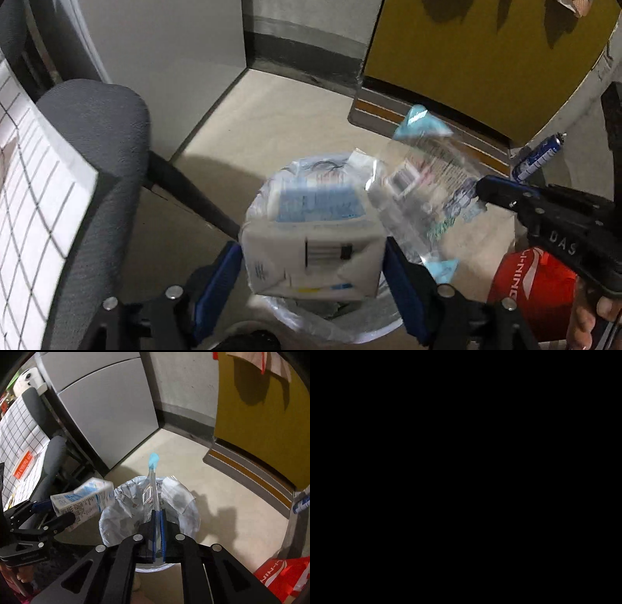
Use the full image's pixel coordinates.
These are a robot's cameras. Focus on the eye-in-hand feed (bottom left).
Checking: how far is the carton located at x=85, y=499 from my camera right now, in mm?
Maybe 146 mm.
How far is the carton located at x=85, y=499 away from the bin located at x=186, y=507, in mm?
Straight line: 235 mm.
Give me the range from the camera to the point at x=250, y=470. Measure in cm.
I'd estimate 56.4 cm.
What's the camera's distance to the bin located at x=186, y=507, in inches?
Its depth is about 11.6 in.
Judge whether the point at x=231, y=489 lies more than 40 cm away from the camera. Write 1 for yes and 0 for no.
1
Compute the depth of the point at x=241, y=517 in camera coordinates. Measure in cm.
Roughly 47.3 cm from the viewpoint.
